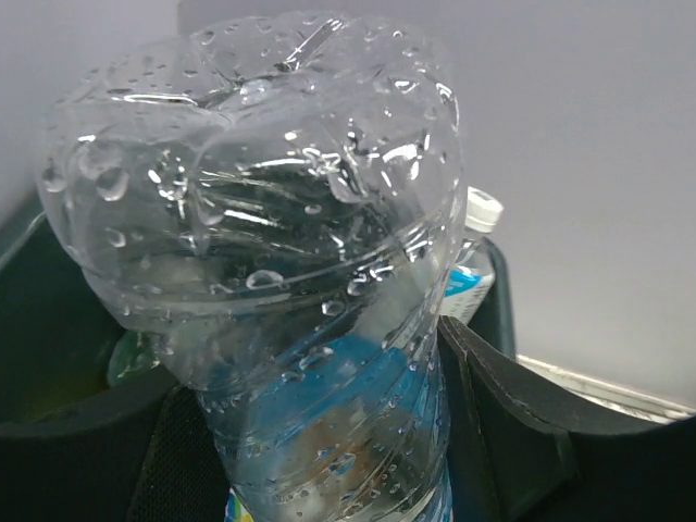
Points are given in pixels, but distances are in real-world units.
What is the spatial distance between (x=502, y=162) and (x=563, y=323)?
309 millimetres

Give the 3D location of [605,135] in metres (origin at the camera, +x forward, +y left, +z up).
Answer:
(0.443, -0.248, 0.121)

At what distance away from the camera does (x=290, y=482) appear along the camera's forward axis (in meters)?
0.101

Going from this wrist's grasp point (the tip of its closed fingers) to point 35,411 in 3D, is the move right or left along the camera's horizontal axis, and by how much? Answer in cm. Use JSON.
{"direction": "left", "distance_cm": 18.5}

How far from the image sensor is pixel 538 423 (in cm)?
6.6

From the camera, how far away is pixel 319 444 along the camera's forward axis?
10.0cm

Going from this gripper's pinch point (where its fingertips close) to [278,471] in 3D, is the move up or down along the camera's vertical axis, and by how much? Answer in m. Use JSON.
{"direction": "down", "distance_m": 0.024}

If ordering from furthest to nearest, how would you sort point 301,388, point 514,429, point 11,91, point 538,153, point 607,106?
1. point 538,153
2. point 607,106
3. point 11,91
4. point 301,388
5. point 514,429

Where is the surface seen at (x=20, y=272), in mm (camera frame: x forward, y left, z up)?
(221, 151, -5)

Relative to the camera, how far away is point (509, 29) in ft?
1.268

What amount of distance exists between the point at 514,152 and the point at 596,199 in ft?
0.371

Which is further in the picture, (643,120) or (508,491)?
(643,120)

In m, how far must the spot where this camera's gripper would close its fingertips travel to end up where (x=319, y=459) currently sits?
0.053

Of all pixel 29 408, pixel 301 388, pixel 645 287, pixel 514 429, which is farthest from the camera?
pixel 645 287

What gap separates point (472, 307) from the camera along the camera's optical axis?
29.4cm

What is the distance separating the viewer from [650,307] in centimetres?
61.9

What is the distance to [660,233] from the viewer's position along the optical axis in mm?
521

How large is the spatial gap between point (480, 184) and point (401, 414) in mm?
434

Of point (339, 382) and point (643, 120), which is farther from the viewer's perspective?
point (643, 120)

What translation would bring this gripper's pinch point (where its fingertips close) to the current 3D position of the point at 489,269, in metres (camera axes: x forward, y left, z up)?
(0.141, -0.089, 0.015)

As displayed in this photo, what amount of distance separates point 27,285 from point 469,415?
22.1cm

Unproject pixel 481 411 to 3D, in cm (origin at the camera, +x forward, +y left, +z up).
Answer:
(9.4, -2.7, -3.1)

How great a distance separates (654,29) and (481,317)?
0.283 m

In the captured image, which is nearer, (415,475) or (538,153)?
(415,475)

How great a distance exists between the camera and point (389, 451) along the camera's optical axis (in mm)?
109

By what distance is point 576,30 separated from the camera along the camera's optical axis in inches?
14.97

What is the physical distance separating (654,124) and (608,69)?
0.255ft
